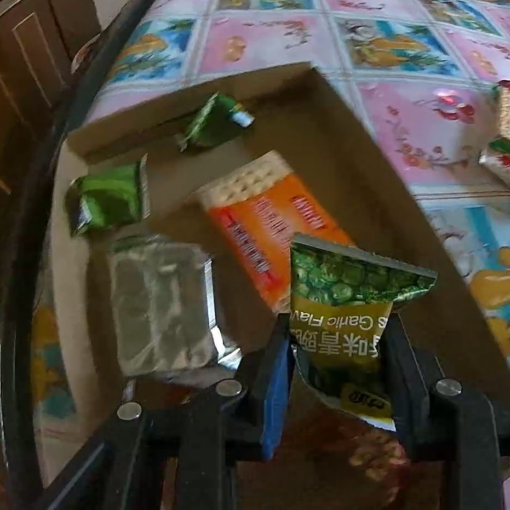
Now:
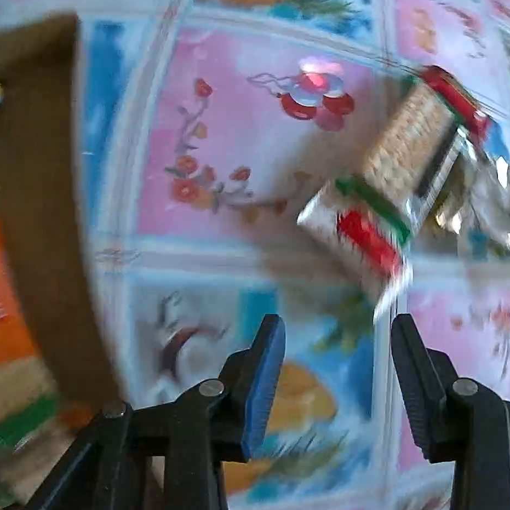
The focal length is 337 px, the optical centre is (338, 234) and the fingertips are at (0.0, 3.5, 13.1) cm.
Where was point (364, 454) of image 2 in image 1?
out of view
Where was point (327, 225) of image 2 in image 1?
[496, 163]
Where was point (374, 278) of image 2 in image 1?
out of view
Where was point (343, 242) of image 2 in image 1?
[509, 170]
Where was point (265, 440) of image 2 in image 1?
out of view
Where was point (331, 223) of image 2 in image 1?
[498, 162]
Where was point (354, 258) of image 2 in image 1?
out of view
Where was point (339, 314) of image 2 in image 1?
out of view
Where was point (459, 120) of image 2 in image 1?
out of view
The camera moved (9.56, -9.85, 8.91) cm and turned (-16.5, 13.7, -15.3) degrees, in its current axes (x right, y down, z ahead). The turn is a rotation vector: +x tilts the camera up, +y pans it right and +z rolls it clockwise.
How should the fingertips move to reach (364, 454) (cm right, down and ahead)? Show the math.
In image 1: out of view, so can't triangulate
Depth by eye ≈ 17.1 cm
Right of the camera ≈ 1.5 cm
Down from the camera ≈ 13.2 cm
From the fingertips = (right, down, depth) - fingertips = (1.5, 13.2, 17.1) - (0.0, 3.5, 13.1) = (1.5, 9.7, 4.0) cm
Between the fingers? no
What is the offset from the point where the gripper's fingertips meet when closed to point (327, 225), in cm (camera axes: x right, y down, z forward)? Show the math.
In image 1: (496, 163)
Lens distortion: noticeable, but triangulation still works here
Without the rotation = (496, 163) rotated by (16.5, -13.7, 15.3) degrees = (441, 100)
Shift in y = 100 - 225 = -125 px
Pixels from centre = 100 - 234 = -134 px
Depth = (focal length · move down - pixels from centre · move ahead) / shift = (337 · (-9.85) - (-134) · 8.91) / (-125) = (-3319.45 - (-1193.94)) / (-125) = -2125.51 / (-125) = 17.0 cm
Right of the camera = (x - centre x) · depth / focal length = (327 - 338) · 17.0 / 337 = -0.6 cm
Down from the camera = (y - centre y) · depth / focal length = (225 - 234) · 17.0 / 337 = -0.5 cm
From the fingertips = (right, down, depth) - fingertips = (-0.6, -0.5, 17.0) - (0.0, 3.5, 13.1) = (-0.6, -4.0, 3.9) cm
Between the fingers? no
